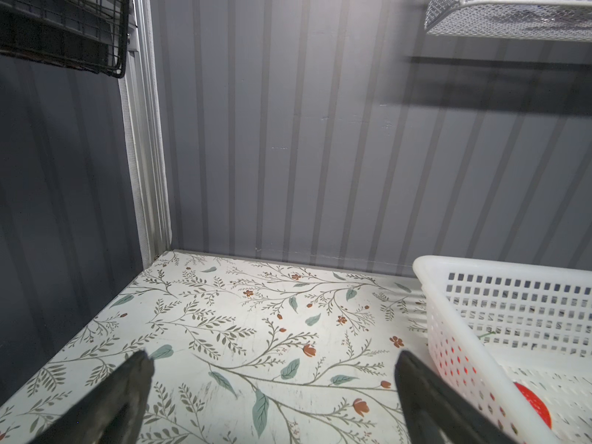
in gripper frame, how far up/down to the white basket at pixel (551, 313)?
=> down by 128 mm
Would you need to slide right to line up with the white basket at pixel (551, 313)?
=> yes
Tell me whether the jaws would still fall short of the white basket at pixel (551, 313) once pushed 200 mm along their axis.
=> no
